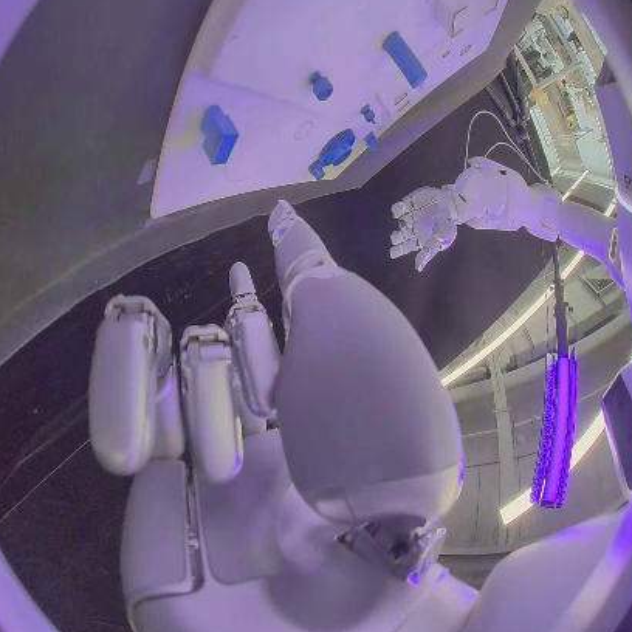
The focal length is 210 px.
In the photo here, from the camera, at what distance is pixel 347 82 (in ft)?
0.446

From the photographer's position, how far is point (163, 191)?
0.124 m

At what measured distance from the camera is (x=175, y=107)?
0.254 feet

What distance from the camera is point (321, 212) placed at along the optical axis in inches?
39.19

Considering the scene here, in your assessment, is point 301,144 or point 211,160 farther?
point 301,144

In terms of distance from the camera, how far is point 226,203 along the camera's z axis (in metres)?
0.226

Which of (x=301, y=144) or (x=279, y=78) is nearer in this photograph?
(x=279, y=78)

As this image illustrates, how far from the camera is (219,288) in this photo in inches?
27.58

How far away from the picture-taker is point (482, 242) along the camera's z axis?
0.891 m

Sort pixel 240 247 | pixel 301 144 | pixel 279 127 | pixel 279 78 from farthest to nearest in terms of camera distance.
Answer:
pixel 240 247 → pixel 301 144 → pixel 279 127 → pixel 279 78

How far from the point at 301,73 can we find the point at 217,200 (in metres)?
0.152

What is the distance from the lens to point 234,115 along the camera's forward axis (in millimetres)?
111

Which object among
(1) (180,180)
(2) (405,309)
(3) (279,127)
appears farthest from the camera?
(2) (405,309)

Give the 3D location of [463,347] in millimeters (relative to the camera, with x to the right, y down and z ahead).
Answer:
(892, 161, 1083)

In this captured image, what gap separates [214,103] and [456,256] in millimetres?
1179

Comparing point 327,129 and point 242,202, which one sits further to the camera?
point 242,202

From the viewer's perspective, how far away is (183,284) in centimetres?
61.3

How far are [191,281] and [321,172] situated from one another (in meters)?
0.565

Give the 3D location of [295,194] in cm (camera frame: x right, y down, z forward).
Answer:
(-3.8, -18.3, 36.4)

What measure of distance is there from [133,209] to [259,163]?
0.416 feet

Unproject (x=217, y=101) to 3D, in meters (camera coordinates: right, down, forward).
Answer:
(-0.059, -0.105, 0.092)

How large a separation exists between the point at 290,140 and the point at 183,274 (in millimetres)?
604

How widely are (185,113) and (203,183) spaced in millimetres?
73
